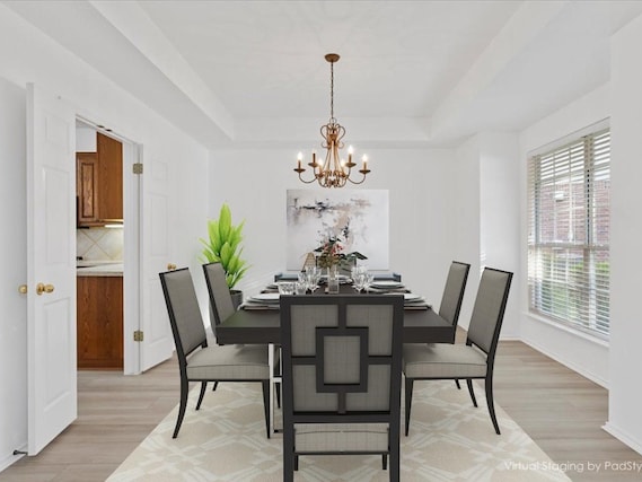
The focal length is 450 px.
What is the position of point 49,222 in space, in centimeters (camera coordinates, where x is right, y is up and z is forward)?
(-158, 11, 267)

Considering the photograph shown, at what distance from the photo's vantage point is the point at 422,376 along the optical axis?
2.60m

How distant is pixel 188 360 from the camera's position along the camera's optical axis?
2.68m

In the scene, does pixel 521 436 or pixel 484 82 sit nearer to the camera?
pixel 521 436

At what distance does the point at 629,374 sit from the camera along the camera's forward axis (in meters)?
2.59

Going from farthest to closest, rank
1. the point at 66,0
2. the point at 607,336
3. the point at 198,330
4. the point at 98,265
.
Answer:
the point at 98,265, the point at 607,336, the point at 198,330, the point at 66,0

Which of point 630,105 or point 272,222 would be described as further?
point 272,222

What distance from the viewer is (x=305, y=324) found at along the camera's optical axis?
5.90ft

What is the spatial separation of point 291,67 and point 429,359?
8.85ft

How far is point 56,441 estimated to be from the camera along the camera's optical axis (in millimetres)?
2675

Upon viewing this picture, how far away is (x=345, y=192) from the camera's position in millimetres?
6060

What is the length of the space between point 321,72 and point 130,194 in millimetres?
2017

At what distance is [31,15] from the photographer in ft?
8.21

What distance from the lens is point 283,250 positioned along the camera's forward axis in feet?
20.0

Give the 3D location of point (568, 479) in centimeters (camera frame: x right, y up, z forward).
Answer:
(121, -116, 218)

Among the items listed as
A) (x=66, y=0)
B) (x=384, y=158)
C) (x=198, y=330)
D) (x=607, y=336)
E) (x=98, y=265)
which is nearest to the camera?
(x=66, y=0)

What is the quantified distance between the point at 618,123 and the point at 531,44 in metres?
0.72

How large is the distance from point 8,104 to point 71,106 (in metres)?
0.47

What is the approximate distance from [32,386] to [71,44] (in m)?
2.06

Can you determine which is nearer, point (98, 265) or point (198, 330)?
point (198, 330)

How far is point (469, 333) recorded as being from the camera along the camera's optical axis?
9.95 feet

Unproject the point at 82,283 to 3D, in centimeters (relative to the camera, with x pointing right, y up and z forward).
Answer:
(-213, -38, 411)

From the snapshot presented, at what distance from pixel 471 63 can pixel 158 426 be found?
3676 millimetres
